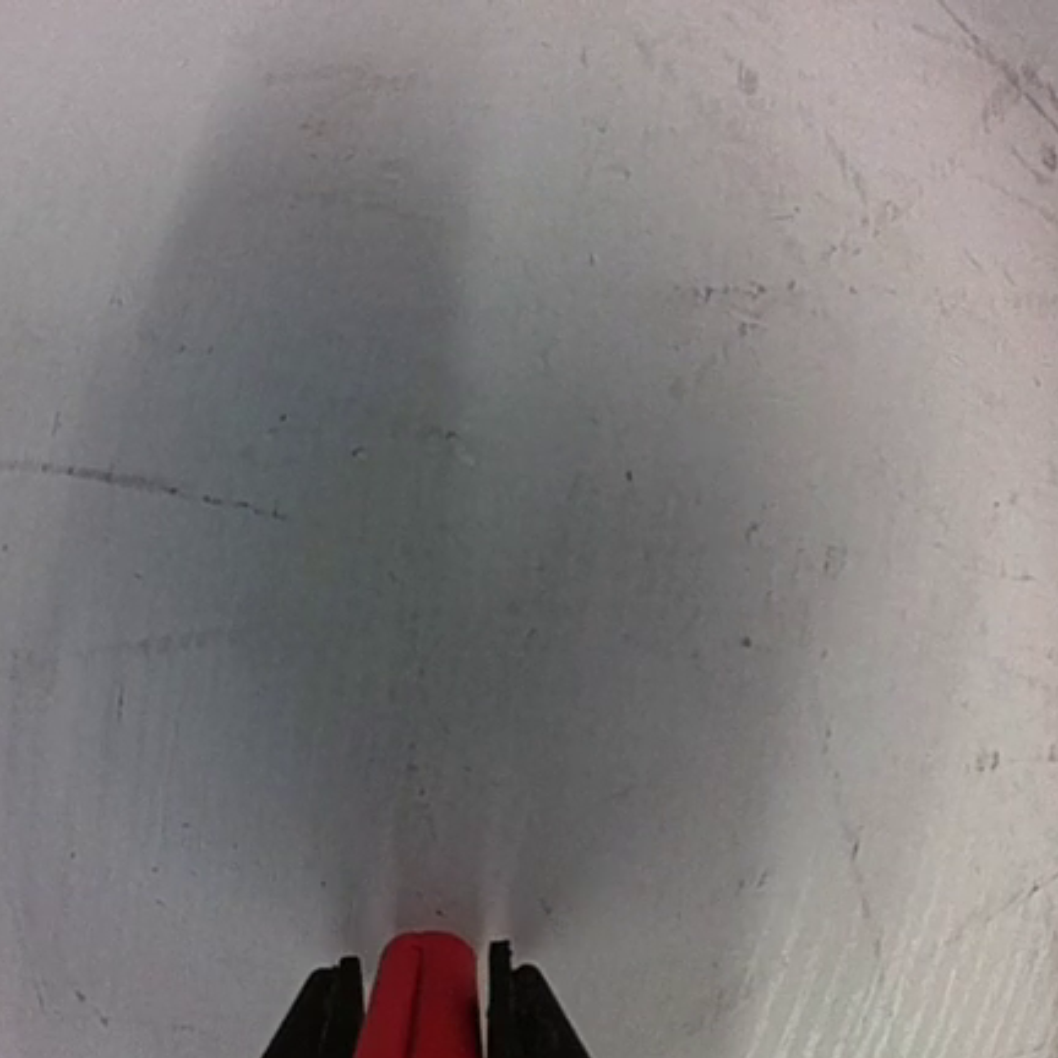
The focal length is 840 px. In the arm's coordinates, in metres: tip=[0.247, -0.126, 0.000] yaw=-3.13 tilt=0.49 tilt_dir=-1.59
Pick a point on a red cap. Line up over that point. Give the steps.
Red cap: at (420, 1042)
Spot straight below the gripper: (437, 994)
Offset right in the image ≈ -0.002 m
Offset up in the image ≈ 0.006 m (measured parallel to the ground, though from here the point appears below the landing spot)
Image right, in the arm's axes = (cos(yaw), sin(yaw)) = (cos(-3.13), sin(-3.13)) = (-1.000, -0.012)
Image up, in the arm's axes = (-sin(yaw), cos(yaw)) = (0.012, -1.000)
Move = offset right * image right + offset up * image up = -0.002 * (-1.000, -0.012) + 0.006 * (0.012, -1.000) = (0.002, -0.006) m
Goal = tip + move = (0.247, -0.126) + (0.002, -0.006) = (0.249, -0.132) m
Length of the move = sqrt(0.002^2 + (-0.006)^2) = 0.006 m
Already lined up (within 0.02 m)? 0.006 < 0.02, so yes
